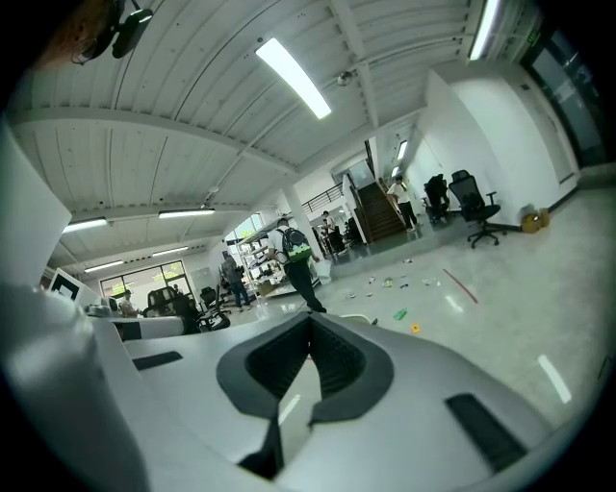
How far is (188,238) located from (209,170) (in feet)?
10.24

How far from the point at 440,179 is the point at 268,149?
352.0cm

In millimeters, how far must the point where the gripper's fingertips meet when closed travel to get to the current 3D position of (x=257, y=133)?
2570

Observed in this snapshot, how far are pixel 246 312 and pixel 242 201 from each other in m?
2.98

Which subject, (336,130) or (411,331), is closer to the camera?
(411,331)

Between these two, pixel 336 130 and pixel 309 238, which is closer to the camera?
pixel 336 130

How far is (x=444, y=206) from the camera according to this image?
2.57m

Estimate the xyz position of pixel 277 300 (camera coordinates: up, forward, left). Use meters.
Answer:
(-1.393, 3.464, 0.833)

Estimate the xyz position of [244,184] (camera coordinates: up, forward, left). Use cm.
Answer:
(139.0, 306.2, 152.8)

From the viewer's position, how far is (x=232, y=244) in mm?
5137

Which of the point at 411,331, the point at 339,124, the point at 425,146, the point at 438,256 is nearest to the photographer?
the point at 411,331

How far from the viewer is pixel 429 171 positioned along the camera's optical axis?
10.318 ft

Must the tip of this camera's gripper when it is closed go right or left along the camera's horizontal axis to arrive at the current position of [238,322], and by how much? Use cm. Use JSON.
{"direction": "left", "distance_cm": 159.4}

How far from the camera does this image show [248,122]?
1.56 m

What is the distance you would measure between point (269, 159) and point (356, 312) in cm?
283.5

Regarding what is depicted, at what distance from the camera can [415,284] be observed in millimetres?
1554

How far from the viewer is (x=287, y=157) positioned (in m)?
2.73

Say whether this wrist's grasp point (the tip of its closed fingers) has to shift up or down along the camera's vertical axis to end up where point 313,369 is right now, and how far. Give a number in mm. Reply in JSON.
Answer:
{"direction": "down", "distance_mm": 977}

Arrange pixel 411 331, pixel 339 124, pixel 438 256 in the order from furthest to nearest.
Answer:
1. pixel 339 124
2. pixel 438 256
3. pixel 411 331

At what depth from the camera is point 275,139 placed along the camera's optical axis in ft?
6.95

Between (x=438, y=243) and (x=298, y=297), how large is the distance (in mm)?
3020

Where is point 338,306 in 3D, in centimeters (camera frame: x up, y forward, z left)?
(-88.6, 198.8, -39.4)

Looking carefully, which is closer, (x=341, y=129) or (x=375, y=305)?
(x=375, y=305)

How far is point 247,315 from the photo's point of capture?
10.112 feet

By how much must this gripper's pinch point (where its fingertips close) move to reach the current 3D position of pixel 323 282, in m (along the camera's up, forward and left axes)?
(-0.825, 3.246, -0.311)

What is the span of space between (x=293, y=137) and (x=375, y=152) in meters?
2.49

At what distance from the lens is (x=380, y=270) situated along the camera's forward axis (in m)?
2.60
